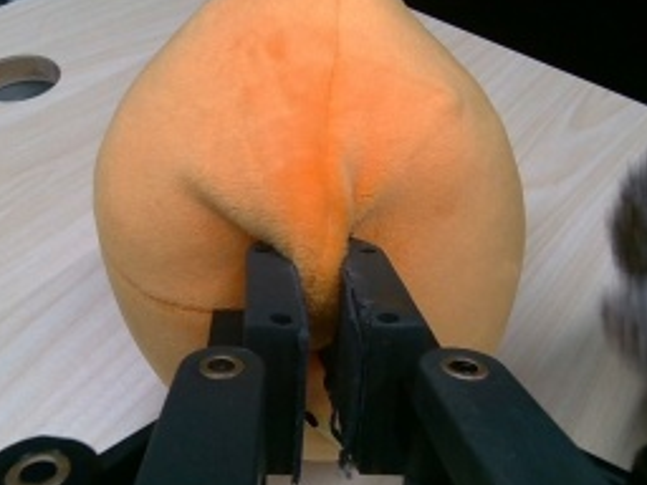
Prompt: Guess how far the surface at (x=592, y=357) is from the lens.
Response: 23.3 cm

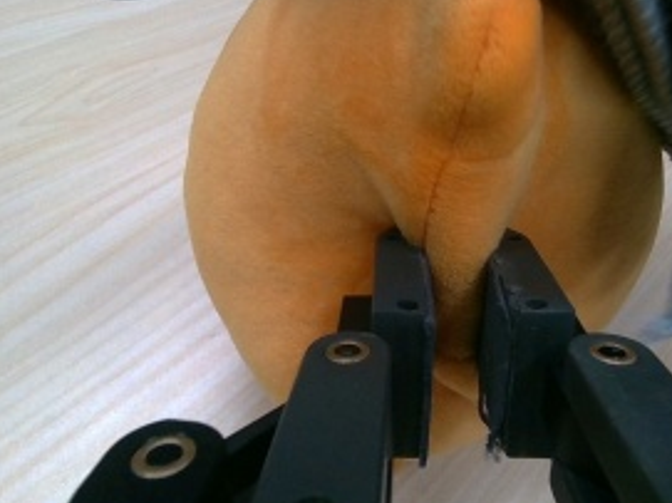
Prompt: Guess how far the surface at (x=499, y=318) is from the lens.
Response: 7.8 cm

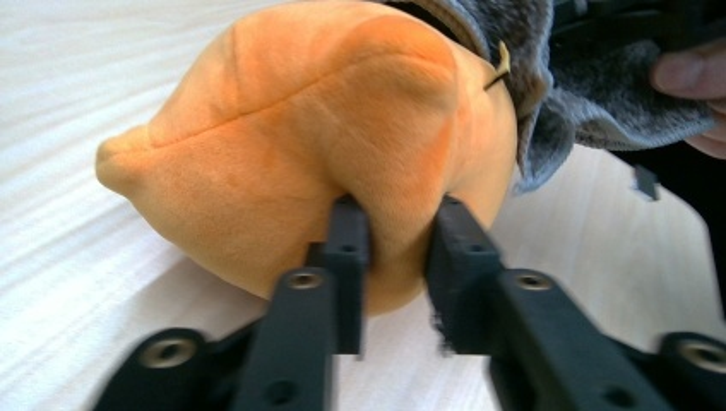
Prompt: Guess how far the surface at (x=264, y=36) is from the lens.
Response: 9.3 cm

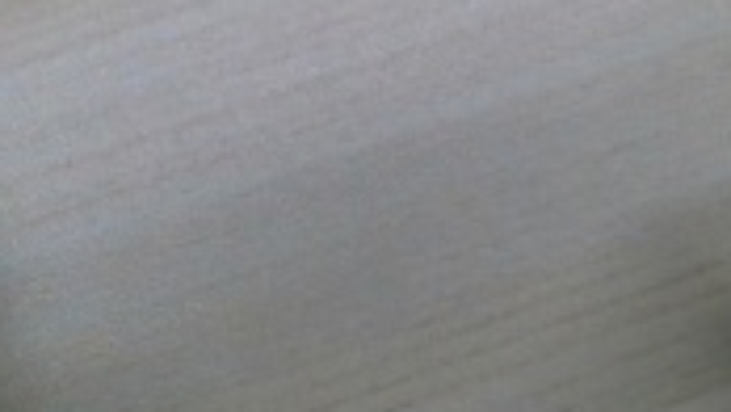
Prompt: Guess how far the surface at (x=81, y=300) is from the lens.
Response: 10.0 cm

